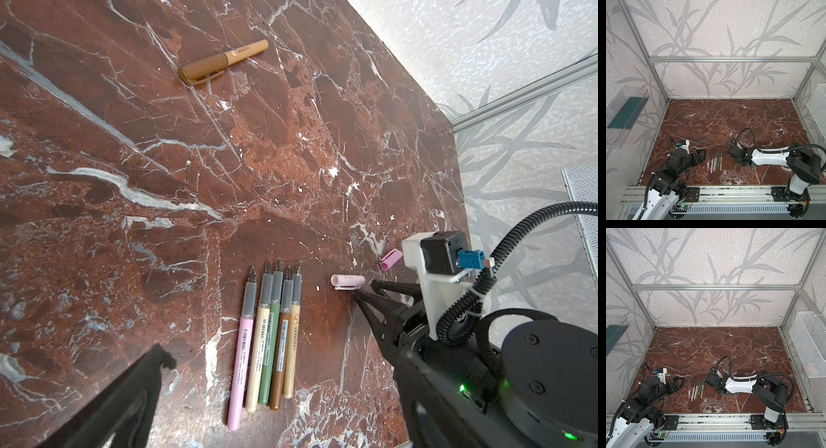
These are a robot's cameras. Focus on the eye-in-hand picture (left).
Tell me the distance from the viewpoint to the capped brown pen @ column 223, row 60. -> I'd estimate 0.259m.
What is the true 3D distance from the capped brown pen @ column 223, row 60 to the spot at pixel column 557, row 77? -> Looks like 0.892m.
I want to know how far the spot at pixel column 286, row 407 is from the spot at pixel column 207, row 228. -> Approximately 0.179m.
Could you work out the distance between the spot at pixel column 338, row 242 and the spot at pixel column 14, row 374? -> I get 0.309m.
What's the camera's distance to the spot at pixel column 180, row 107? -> About 0.227m from the camera.
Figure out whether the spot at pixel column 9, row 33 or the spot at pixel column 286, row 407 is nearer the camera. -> The spot at pixel column 9, row 33 is the nearer one.
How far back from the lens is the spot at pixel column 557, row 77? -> The depth is 0.711m.
